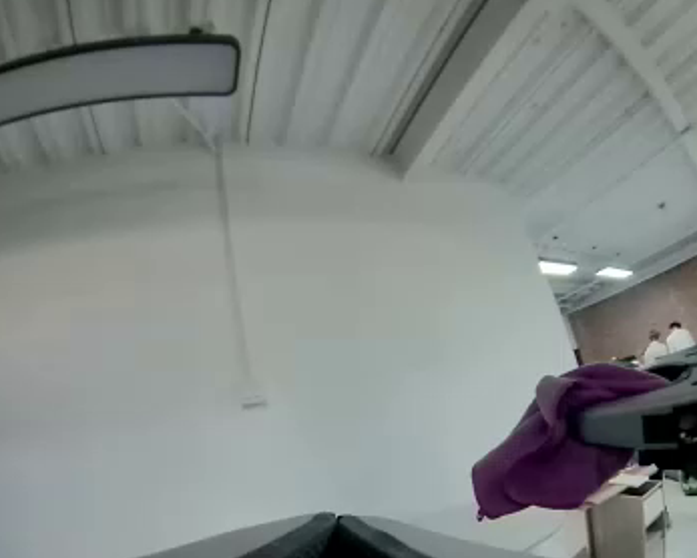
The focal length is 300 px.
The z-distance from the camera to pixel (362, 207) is 156.8 cm.
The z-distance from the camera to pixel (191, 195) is 125.7 cm.
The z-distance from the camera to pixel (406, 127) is 173.5 cm.
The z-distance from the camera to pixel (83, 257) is 95.9 cm.
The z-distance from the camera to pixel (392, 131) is 173.9 cm.
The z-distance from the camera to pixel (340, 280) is 129.9 cm.
